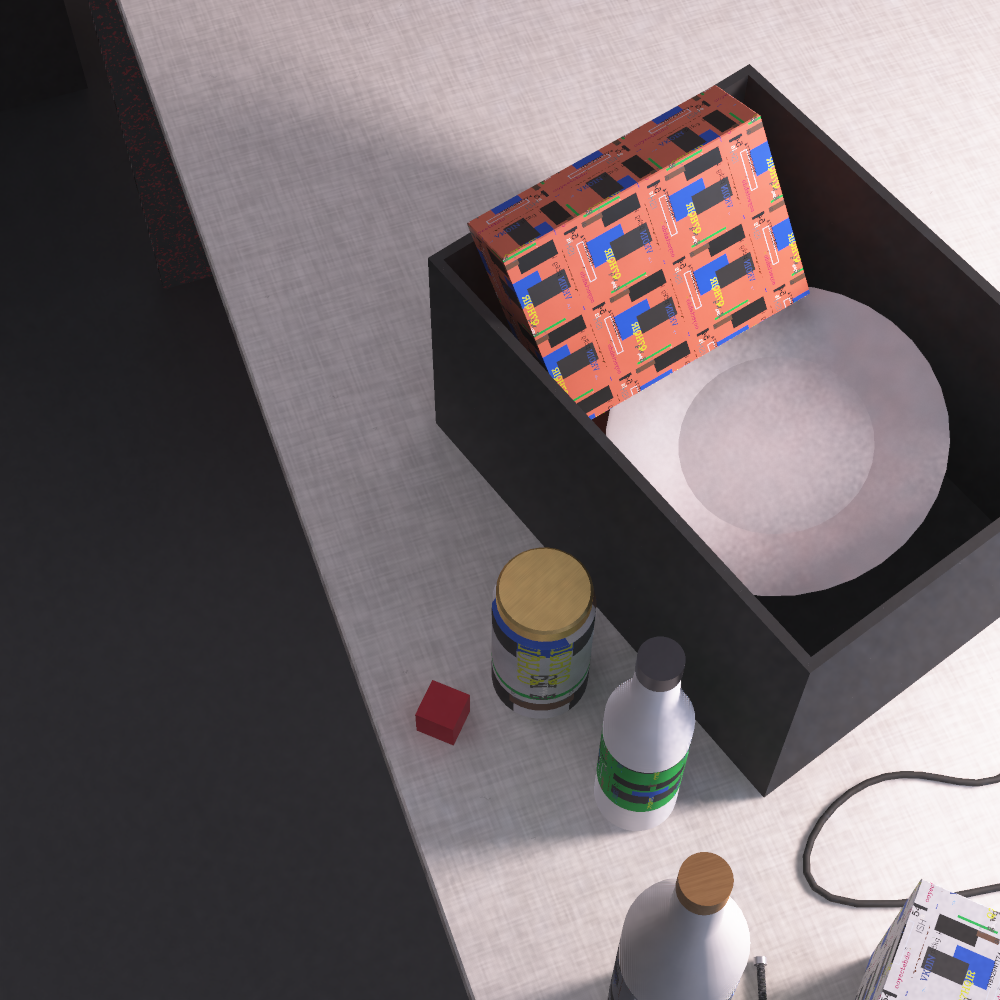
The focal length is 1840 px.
- Say the depth of the bottle at column 683, row 937. No need to be exact.
- ~1.0 metres
- Is the plate at column 796, row 444 more than 2 metres from where the picture was taken? Reply YES or NO.
- NO
- How far apart are the point at column 981, row 180 and the plate at column 796, row 444 in real space, point to point? No need to be exact.
- ~0.4 metres
- Which sits closer to the camera, the jar at column 542, row 632 or the point at column 317, row 911, in this frame?
- the jar at column 542, row 632
